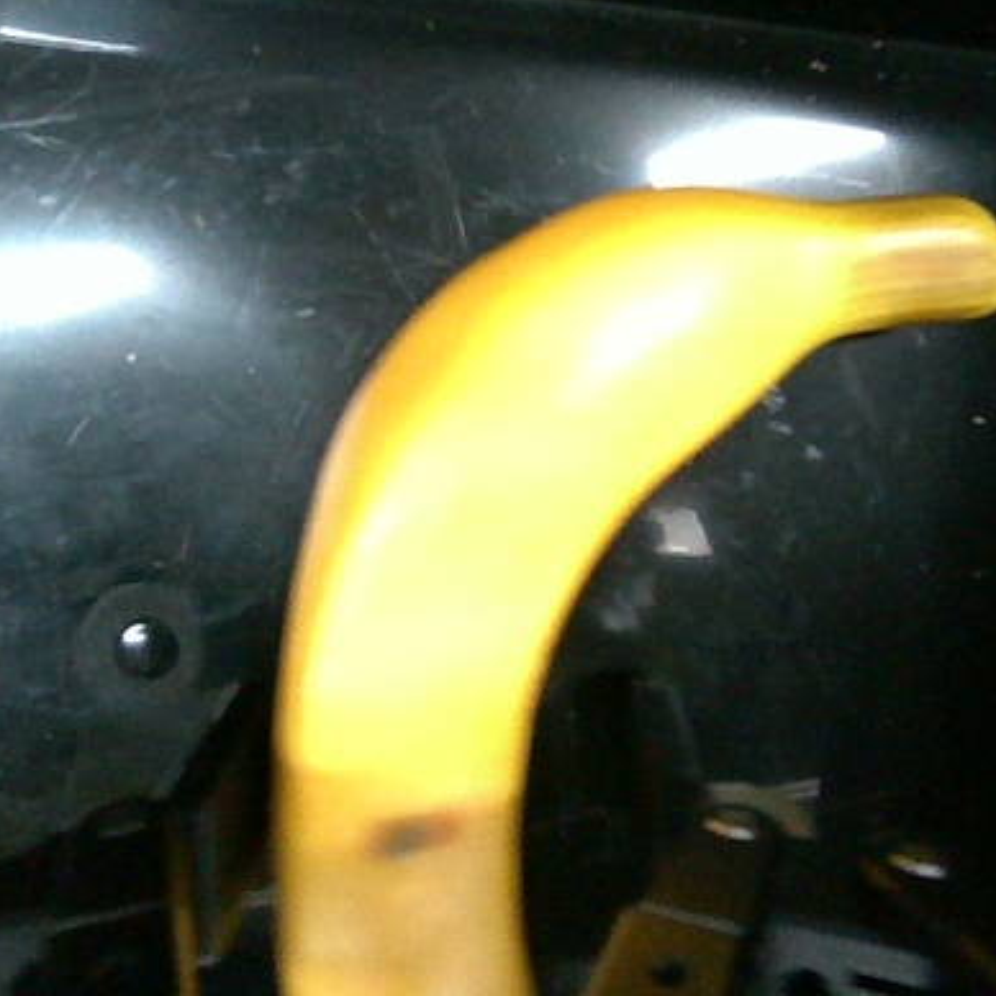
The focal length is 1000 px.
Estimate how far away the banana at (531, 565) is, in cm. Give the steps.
Actual size ≈ 12.0 cm
Edges: (278, 935), (784, 198)
Apparent size = √((784 − 278)² + (935 − 198)²) = 894 px
Depth = focal length × actual size ÷ apparent size = 1000 × 12.0 ÷ 894 = 13.4 cm
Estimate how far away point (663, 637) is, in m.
0.162
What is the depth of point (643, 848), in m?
0.125
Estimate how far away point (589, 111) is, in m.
0.153
